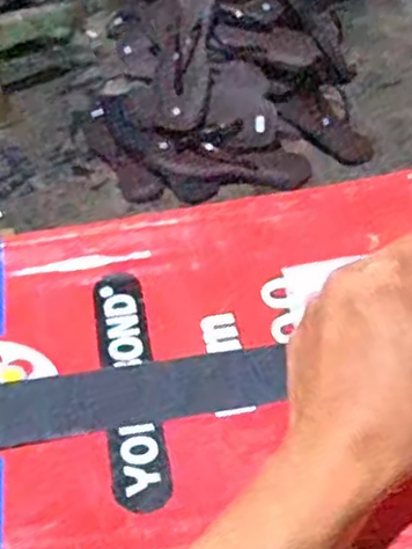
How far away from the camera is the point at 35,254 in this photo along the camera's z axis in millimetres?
445

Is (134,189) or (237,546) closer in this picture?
(237,546)

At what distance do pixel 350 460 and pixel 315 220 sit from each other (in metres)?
0.188

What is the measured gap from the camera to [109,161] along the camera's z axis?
4.520ft

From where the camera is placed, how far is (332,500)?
0.289 meters

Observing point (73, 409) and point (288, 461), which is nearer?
point (288, 461)

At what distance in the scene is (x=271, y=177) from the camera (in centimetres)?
128.1

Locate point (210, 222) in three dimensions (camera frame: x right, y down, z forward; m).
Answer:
(0.003, -0.030, 0.452)

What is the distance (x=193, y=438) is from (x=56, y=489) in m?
0.065

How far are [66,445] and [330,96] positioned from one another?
1.073 metres

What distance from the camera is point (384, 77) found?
1.492 m

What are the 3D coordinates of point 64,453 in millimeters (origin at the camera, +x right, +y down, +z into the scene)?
(-63, 80, 357)

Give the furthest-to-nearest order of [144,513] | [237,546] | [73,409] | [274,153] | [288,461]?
[274,153] > [73,409] > [144,513] > [288,461] > [237,546]

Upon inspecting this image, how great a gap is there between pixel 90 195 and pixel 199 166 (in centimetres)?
20.5

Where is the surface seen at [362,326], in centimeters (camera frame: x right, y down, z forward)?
(6.4, 2.1, 31.6)

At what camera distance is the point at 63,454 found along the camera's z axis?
356mm

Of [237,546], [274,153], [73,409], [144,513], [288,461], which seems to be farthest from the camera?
[274,153]

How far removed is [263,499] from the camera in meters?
0.293

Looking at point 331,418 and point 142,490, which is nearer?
point 331,418

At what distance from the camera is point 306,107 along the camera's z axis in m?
1.312

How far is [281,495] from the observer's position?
0.292m

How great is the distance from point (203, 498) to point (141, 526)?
2.9 centimetres

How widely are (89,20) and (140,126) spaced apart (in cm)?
44.8
